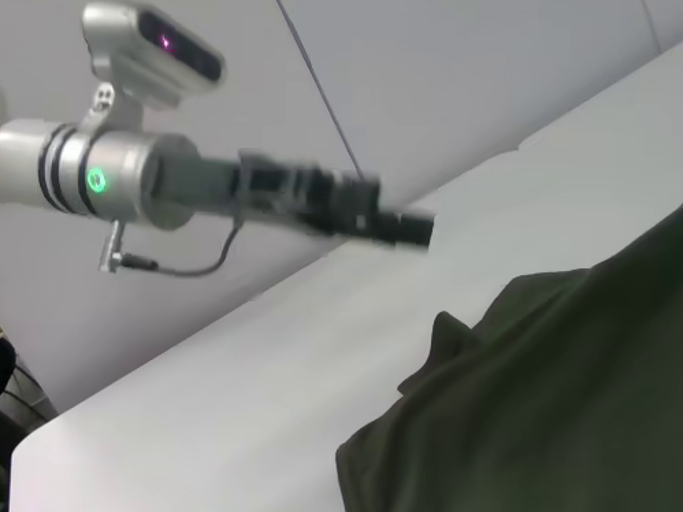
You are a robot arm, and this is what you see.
**Question:** For pixel column 359, row 462 and pixel column 587, row 158, whose distance to the camera is larger? Answer in a sentence.
**Answer:** Comparing pixel column 587, row 158 and pixel column 359, row 462, the more distant object is pixel column 587, row 158.

**Question:** is pixel column 420, row 85 closer than 60 centimetres to the camera
Yes or no?
**Answer:** no

**Question:** From this vantage point, how far off is pixel column 607, row 263, in centimetres? Answer in a sentence.
**Answer:** From where the picture was taken, pixel column 607, row 263 is about 55 centimetres away.

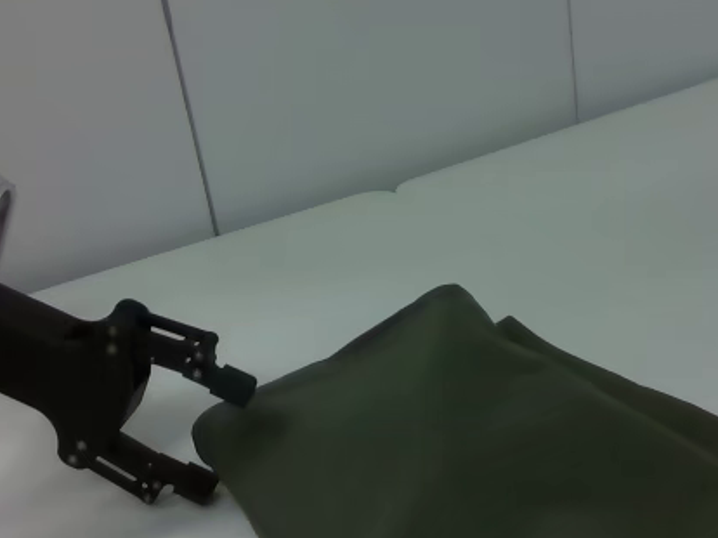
**Question:** For pixel column 352, row 61 and pixel column 488, row 443, whose distance to the camera is larger? Answer in a sentence.
**Answer:** Comparing pixel column 488, row 443 and pixel column 352, row 61, the more distant object is pixel column 352, row 61.

**Question:** is pixel column 293, row 301 closer than 200 centimetres to the camera
Yes or no?
**Answer:** yes

**Question:** From this vantage point, how far off is pixel column 673, row 214, in centimetres? Answer in a sentence.
**Answer:** From where the picture was taken, pixel column 673, row 214 is about 77 centimetres away.

